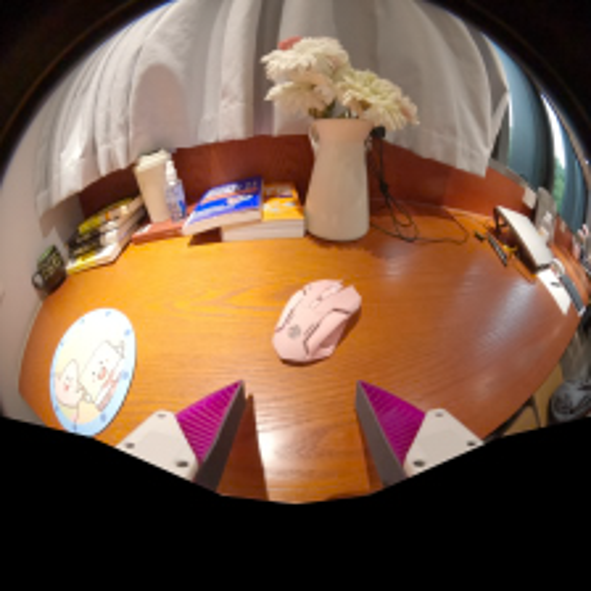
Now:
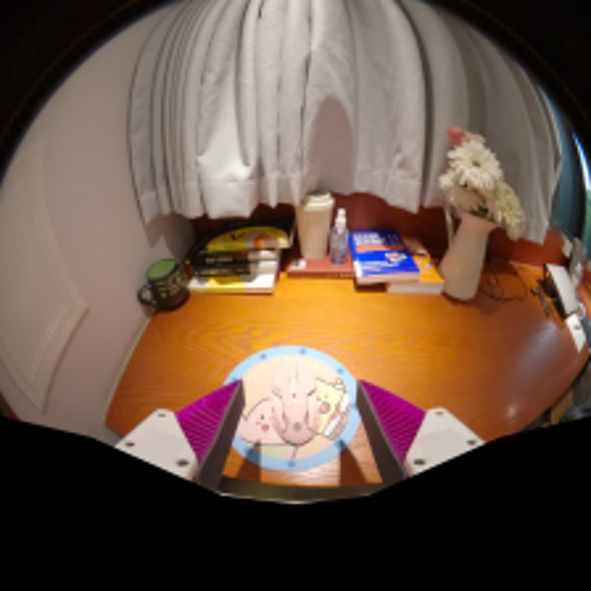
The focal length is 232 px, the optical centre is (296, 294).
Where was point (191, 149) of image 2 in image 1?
[57, 149]
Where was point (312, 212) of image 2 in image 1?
[143, 172]
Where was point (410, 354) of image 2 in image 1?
[218, 312]
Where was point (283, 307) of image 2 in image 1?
[116, 273]
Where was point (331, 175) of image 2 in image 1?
[166, 133]
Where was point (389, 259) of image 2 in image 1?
[227, 203]
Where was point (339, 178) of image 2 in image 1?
[176, 133]
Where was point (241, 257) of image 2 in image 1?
[96, 231]
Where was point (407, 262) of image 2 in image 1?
[249, 202]
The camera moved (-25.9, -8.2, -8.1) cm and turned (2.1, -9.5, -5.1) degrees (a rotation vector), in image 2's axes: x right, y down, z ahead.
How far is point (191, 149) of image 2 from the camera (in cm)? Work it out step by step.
Match in image 1: (57, 149)
Lens distortion: too large to triangulate
Depth ≈ 31.9 cm
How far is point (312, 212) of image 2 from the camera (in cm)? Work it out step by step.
Match in image 1: (143, 172)
Lens distortion: too large to triangulate
Depth ≈ 47.2 cm
